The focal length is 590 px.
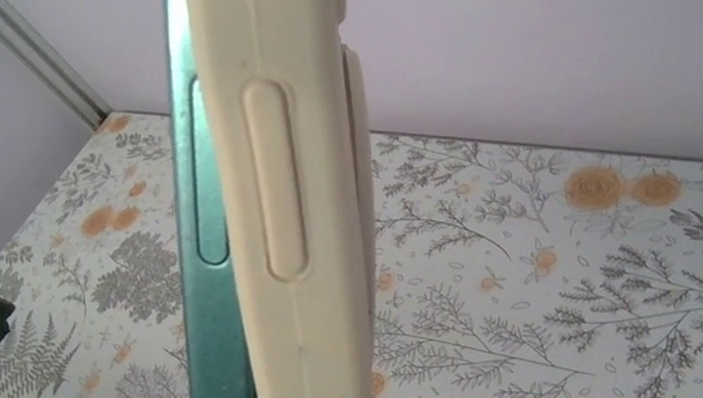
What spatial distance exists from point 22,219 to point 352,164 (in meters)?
0.804

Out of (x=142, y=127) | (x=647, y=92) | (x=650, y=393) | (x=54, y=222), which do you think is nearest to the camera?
(x=650, y=393)

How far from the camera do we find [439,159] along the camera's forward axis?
49.3 centimetres

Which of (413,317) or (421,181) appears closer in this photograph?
(413,317)

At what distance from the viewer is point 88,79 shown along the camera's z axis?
2.463ft

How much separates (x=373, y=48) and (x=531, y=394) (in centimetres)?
27.6

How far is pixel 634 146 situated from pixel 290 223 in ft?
1.394

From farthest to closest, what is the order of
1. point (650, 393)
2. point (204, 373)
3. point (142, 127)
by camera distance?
point (142, 127) > point (650, 393) > point (204, 373)

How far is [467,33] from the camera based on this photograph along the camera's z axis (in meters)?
0.408

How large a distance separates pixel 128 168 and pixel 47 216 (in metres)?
0.111

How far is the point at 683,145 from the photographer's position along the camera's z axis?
401mm

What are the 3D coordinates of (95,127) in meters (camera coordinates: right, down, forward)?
(-0.341, -0.094, 0.802)

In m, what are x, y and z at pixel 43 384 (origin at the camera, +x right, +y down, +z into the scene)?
(-0.274, 0.165, 0.515)

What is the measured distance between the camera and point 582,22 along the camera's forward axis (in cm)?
35.9

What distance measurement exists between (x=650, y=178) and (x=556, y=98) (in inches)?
3.33

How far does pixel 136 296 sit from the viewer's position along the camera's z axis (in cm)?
53.7

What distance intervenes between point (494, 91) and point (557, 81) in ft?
0.165

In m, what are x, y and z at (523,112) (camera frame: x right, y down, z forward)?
(0.129, -0.064, 0.445)

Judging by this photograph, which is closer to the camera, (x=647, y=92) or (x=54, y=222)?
(x=647, y=92)

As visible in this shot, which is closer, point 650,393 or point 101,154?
point 650,393

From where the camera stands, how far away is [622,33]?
35.3 cm

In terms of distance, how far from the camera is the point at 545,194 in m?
0.431

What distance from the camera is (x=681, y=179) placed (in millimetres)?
394
